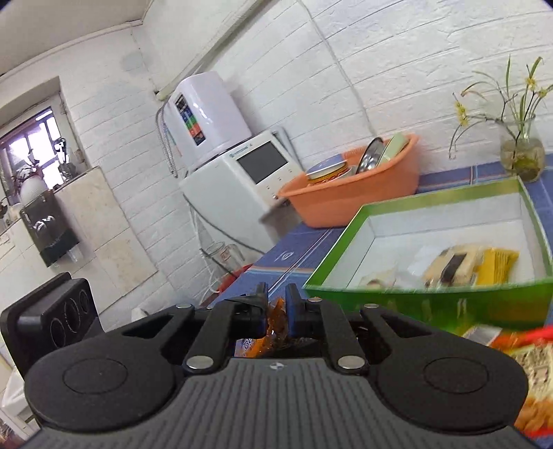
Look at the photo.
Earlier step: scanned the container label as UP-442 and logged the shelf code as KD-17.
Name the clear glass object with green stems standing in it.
a vase of flowers
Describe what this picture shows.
A black gripper is in front of a counter with a green-rimmed white container holding packaged items, an orange tub of dishes, a vase of yellow flowers and white appliances by a white brick wall.
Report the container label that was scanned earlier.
The scanned container label was UP-442.
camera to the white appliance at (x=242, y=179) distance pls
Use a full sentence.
The z-distance from the camera to the white appliance at (x=242, y=179) is 72.2 centimeters.
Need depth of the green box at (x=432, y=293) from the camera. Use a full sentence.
In this image, the depth of the green box at (x=432, y=293) is roughly 18.9 centimeters.
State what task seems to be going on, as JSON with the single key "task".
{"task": "handling packaged items near a green-rimmed container"}
